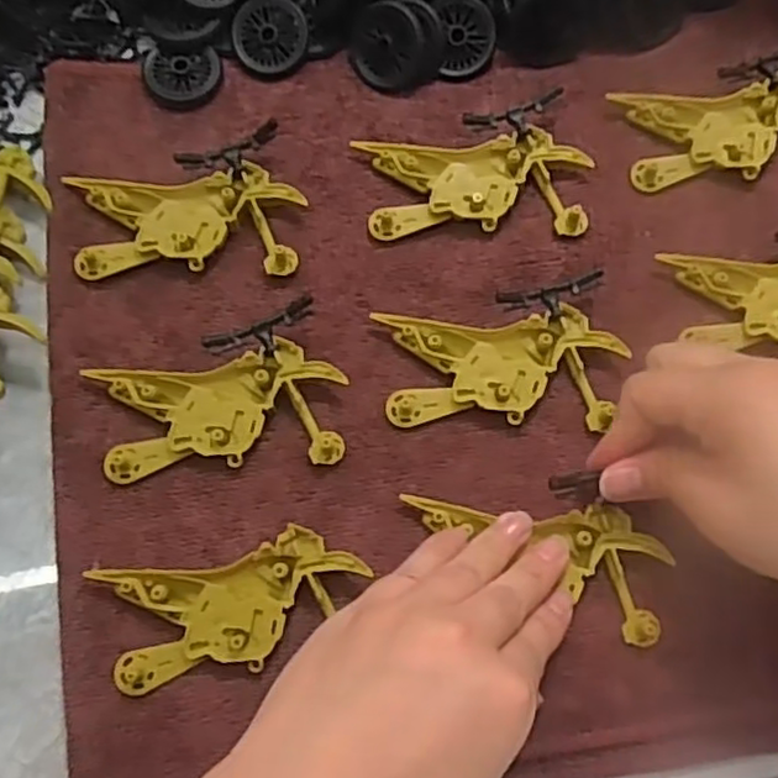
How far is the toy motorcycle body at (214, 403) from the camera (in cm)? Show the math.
Edges: (110, 482), (332, 431)
Real span ≈ 9.6 cm
Span in pixels = √((332 − 110)² + (482 − 431)²) = 228 px
Focal length ≈ 800 px
Distance from the camera = focal length × real span ÷ span in pixels = 800 × 9.6 ÷ 228 = 33.7 cm
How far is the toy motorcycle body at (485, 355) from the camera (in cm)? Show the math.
Edges: (395, 343), (628, 348)
Real span ≈ 9.9 cm
Span in pixels = √((628 − 395)² + (348 − 343)²) = 233 px
Distance from the camera = focal length × real span ÷ span in pixels = 800 × 9.9 ÷ 233 = 34.0 cm
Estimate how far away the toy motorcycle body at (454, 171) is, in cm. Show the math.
Edges: (367, 221), (594, 163)
Real span ≈ 10.8 cm
Span in pixels = √((594 − 367)² + (221 − 163)²) = 234 px
Distance from the camera = focal length × real span ÷ span in pixels = 800 × 10.8 ÷ 234 = 36.9 cm
